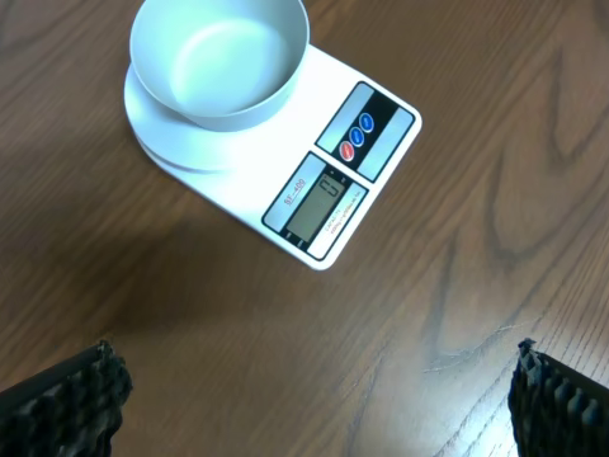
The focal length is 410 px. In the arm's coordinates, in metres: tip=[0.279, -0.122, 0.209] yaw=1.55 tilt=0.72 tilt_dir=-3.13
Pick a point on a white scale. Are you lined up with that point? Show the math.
White scale: pixel (294, 173)
Spot straight below the gripper: (329, 352)
Offset right in the image ≈ -0.027 m
Offset up in the image ≈ 0.130 m
Image right, in the arm's axes = (cos(yaw), sin(yaw)) = (cos(1.55), sin(1.55)) = (0.021, 1.000)
Image up, in the arm's axes = (-sin(yaw), cos(yaw)) = (-1.000, 0.021)
Move = offset right · image right + offset up · image up = -0.027 · (0.021, 1.000) + 0.130 · (-1.000, 0.021) = (-0.131, -0.024) m
Target = tip + move = (0.279, -0.122) + (-0.131, -0.024) = (0.148, -0.146) m
Length of the move = √((-0.131)² + (-0.024)²) = 0.133 m
Lined up (within 0.02 m)? 0.133 ≥ 0.02, so no
